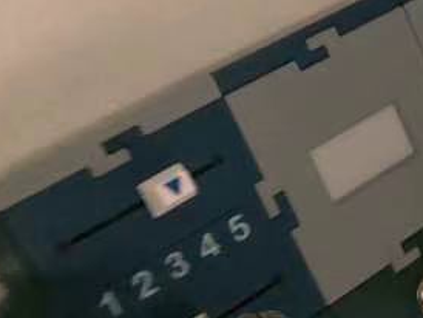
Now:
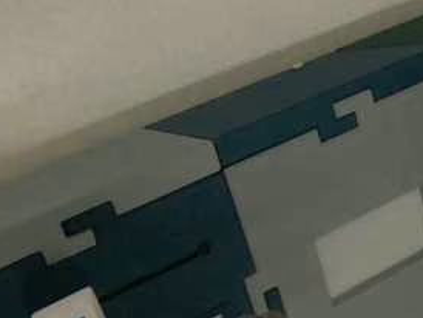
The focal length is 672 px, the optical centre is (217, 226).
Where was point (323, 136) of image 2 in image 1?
[301, 65]
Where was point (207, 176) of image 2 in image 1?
[212, 102]
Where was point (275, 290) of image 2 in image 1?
[283, 194]
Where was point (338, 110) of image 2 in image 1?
[311, 44]
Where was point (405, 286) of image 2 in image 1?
[396, 188]
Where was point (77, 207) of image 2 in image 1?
[112, 131]
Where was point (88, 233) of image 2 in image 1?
[124, 151]
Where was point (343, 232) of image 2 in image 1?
[333, 144]
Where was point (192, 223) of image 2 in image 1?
[205, 140]
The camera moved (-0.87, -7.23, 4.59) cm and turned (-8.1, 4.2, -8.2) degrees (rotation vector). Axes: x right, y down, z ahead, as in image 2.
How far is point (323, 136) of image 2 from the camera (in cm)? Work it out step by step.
Match in image 1: (301, 65)
Lens distortion: small
Without the rotation = (301, 65) rotated by (8.1, -4.2, 8.2) degrees = (284, -27)
Parallax in y = -27 − 136 = -163 px
Pixels from centre = -27 − 226 = -253 px
Depth = (focal length × move down − pixels from centre × move ahead) / parallax = (672 × (-7.23) − (-253) × 4.59) / (-163) = (-4858.56 − (-1161.27)) / (-163) = -3697.29 / (-163) = 22.7 cm
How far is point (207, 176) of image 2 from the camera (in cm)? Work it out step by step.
Match in image 1: (212, 102)
Lens distortion: small
Without the rotation = (212, 102) rotated by (8.1, -4.2, 8.2) degrees = (187, -3)
Parallax in y = -3 − 176 = -179 px
Pixels from centre = -3 − 226 = -229 px
Depth = (focal length × move down − pixels from centre × move ahead) / parallax = (672 × (-7.23) − (-229) × 4.59) / (-179) = (-4858.56 − (-1051.11)) / (-179) = -3807.45 / (-179) = 21.3 cm
